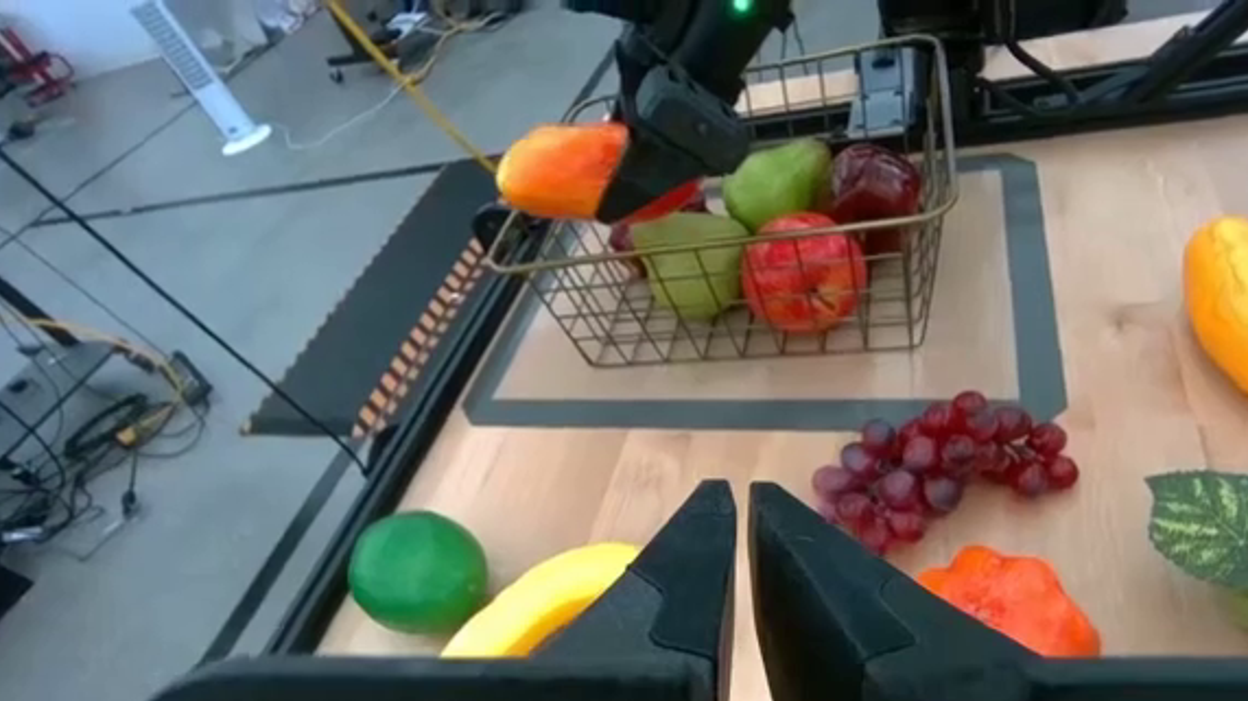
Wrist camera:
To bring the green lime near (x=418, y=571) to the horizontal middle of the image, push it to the right.
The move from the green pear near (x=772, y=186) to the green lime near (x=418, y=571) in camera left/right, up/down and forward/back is 8.3 inches to the left, 9.8 inches down and 5.3 inches back.
